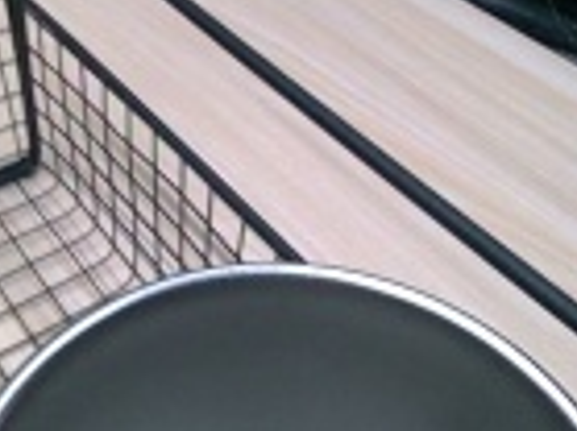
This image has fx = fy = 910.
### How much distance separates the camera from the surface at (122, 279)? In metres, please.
It's roughly 0.286 m from the lens.

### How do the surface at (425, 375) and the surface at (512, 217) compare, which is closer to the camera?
It's the surface at (425, 375).

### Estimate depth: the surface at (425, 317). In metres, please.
0.136 m.

